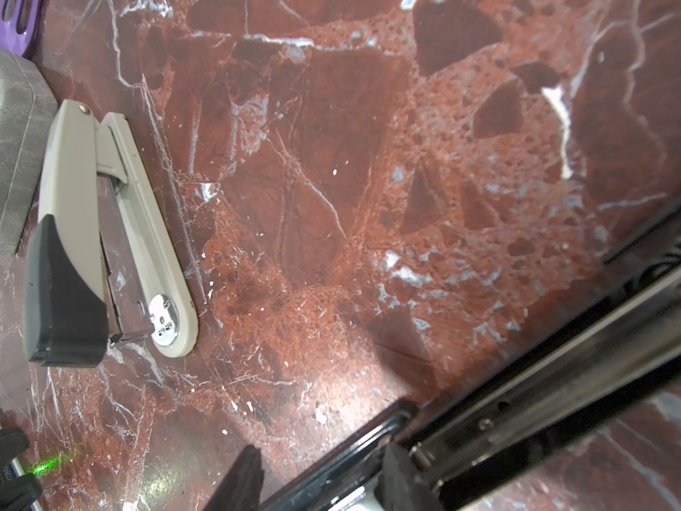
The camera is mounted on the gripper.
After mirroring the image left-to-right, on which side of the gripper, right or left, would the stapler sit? right
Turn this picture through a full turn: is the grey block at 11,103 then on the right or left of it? left
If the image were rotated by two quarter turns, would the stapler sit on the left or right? right
